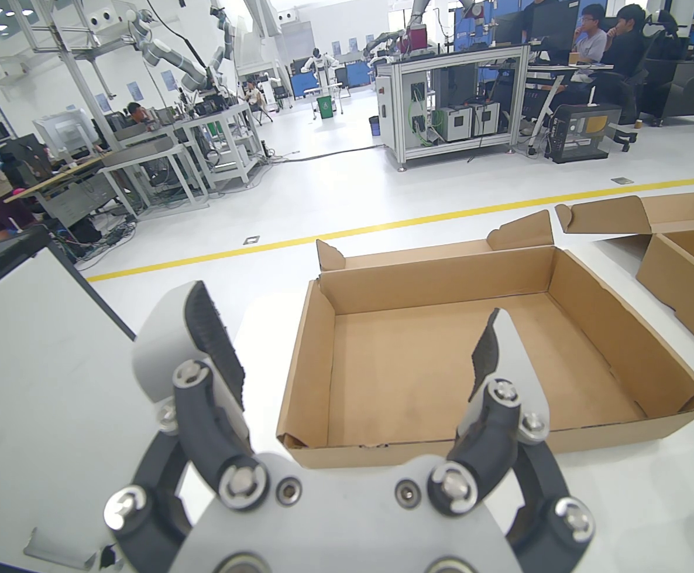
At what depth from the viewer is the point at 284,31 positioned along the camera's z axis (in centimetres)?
525.4

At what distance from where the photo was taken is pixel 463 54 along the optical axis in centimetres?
241.4

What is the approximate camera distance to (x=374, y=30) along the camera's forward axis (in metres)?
4.689

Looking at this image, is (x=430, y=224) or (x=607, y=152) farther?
(x=607, y=152)

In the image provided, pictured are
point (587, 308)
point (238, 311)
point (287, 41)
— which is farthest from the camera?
point (287, 41)

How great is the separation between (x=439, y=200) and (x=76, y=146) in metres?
4.084

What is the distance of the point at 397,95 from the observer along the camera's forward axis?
8.423 feet

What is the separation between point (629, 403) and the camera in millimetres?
235

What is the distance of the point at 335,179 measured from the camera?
3025 mm

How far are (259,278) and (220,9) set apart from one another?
337.2 centimetres

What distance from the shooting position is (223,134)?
10.567 feet

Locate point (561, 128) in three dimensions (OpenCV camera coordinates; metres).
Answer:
(1.886, -1.397, 2.374)

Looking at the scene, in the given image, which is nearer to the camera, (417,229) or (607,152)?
(417,229)

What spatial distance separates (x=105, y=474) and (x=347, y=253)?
1.643 meters

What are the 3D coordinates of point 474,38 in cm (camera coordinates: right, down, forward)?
(129.2, -250.6, 273.7)

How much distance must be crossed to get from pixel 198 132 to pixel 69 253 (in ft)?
6.316

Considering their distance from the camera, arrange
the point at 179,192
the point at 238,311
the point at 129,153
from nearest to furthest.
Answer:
1. the point at 238,311
2. the point at 129,153
3. the point at 179,192

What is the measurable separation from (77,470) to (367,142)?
418.6 cm

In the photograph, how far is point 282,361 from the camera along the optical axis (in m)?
0.366

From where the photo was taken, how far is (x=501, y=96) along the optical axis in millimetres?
2814

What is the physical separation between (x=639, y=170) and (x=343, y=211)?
2.467 metres

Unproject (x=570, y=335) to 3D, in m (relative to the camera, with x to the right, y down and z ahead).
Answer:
(0.256, 0.055, 0.307)

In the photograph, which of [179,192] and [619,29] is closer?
[619,29]
